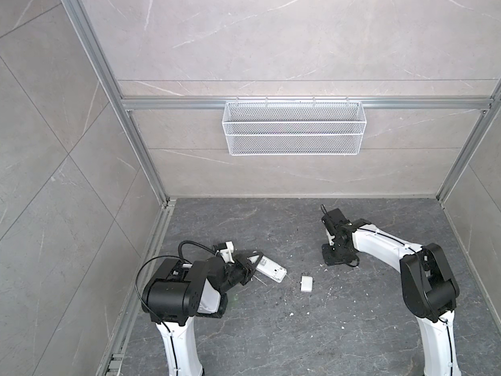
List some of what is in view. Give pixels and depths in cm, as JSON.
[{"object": "white battery cover", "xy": [306, 284], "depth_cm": 97.0}, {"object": "white wire mesh basket", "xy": [280, 132], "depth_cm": 95.5}]
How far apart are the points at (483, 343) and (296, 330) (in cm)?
55.0
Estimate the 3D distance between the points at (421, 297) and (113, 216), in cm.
90.6
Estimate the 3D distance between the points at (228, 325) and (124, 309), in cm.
37.3
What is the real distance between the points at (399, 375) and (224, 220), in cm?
79.1
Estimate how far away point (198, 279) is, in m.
0.580
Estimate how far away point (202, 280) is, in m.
0.598
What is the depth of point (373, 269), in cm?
101.6
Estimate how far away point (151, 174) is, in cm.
113.5
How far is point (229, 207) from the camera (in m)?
1.203
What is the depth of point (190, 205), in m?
1.210
